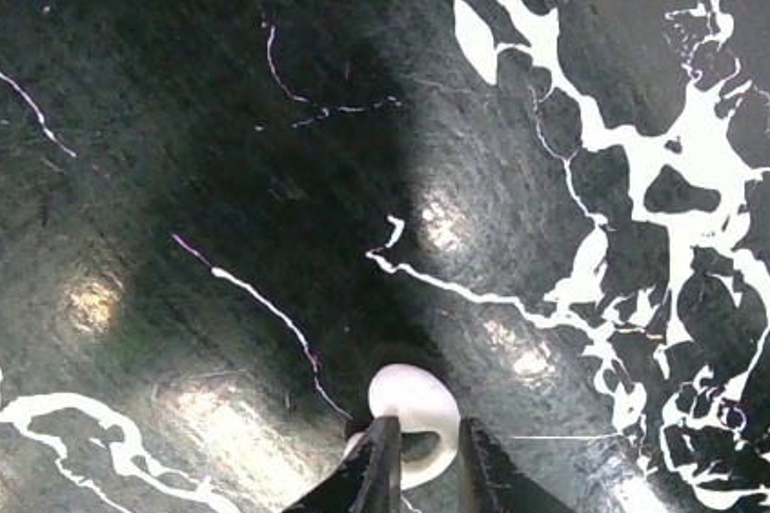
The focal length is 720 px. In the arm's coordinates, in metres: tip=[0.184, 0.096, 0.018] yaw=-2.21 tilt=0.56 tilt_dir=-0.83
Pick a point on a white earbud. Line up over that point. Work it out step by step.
White earbud: pixel (405, 393)
Going straight down, the gripper lands at: (421, 414)
Error right in the image: about -0.004 m
Error up in the image: about 0.005 m
Image right, in the arm's axes = (cos(yaw), sin(yaw)) = (cos(-2.21), sin(-2.21)) = (-0.597, -0.803)
Image up, in the arm's axes = (-sin(yaw), cos(yaw)) = (0.803, -0.597)
Move = error right * image right + error up * image up = -0.004 * (-0.597, -0.803) + 0.005 * (0.803, -0.597) = (0.006, 0.000) m
Goal = tip + move = (0.184, 0.096) + (0.006, 0.000) = (0.190, 0.096) m
Distance to move = sqrt(0.006^2 + 0.000^2) = 0.006 m
Lined up before moving (within 0.02 m)? 0.006 < 0.02, so yes
